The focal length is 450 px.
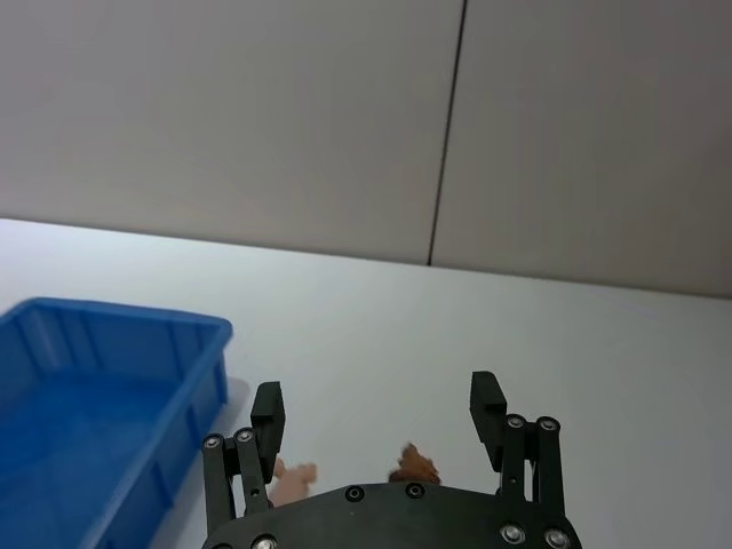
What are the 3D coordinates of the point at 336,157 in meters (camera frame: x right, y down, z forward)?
(-0.033, -0.143, 0.546)

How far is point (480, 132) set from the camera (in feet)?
1.662

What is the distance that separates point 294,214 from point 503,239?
27.1 cm

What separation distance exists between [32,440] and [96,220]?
38.5cm

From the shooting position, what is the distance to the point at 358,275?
0.564 meters

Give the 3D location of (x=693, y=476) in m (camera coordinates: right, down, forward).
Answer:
(0.253, 0.155, 0.343)

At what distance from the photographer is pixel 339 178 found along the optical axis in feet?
1.834

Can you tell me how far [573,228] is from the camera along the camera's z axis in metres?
0.545

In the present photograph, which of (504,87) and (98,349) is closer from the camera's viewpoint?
(98,349)

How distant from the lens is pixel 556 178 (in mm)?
519

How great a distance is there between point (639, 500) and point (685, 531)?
2.9 cm

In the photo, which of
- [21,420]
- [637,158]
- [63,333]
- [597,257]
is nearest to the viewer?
[21,420]

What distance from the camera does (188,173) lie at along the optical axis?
1.907ft

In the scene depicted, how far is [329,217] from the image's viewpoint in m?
0.588

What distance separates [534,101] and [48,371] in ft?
1.768

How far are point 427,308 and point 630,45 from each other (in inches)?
13.18

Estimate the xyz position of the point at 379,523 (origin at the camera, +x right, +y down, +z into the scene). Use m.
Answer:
(0.003, 0.057, 0.103)

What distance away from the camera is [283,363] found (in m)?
0.425

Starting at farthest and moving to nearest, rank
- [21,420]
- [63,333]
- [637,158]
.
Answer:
[637,158] → [63,333] → [21,420]

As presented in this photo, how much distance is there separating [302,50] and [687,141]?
42.5 cm

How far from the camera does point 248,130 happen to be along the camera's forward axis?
544 mm

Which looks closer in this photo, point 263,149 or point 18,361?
point 18,361

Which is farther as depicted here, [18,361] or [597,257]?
[597,257]
